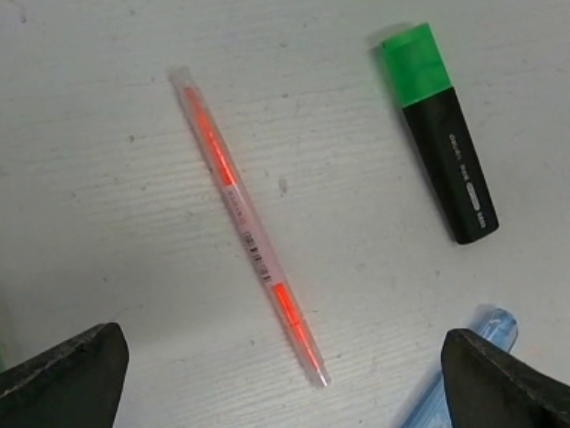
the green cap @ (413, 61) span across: 2.5 centimeters
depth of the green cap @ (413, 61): 26.9 centimeters
